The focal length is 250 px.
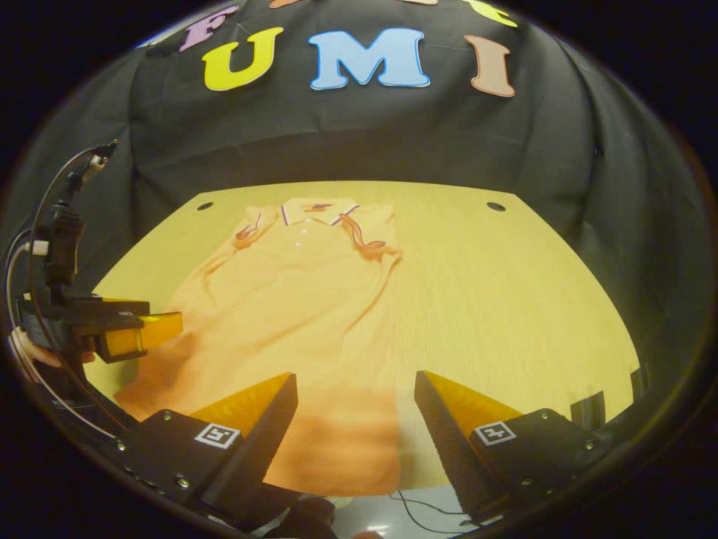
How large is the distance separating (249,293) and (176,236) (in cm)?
35.9

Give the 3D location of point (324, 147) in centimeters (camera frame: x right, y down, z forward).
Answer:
(-10.0, -41.5, 62.3)

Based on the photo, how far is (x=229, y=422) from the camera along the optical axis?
75 millimetres

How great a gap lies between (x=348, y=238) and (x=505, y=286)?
280 millimetres

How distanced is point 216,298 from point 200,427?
28.5 centimetres

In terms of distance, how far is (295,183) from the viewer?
678mm

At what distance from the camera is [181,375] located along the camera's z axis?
0.204 meters

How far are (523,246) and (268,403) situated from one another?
0.507 meters

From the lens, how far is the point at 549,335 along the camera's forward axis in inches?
9.69

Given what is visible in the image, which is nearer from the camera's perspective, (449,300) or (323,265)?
(449,300)

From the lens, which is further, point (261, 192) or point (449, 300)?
point (261, 192)

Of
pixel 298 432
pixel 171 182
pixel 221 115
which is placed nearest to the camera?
pixel 298 432

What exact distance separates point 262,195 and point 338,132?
0.997 ft

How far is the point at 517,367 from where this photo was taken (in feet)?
0.718

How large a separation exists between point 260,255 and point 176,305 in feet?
0.573

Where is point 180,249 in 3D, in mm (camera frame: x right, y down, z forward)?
(-389, -52, 415)

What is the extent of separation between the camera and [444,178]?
25.76 inches

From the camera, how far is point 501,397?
0.193 meters

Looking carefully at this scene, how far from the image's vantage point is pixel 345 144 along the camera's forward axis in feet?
2.020

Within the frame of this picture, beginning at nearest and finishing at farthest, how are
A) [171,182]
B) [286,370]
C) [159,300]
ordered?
[286,370] < [159,300] < [171,182]

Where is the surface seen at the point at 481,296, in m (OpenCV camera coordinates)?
(0.176, 0.043, 0.310)

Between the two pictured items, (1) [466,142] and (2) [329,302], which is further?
(1) [466,142]

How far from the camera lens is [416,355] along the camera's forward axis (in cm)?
24.6
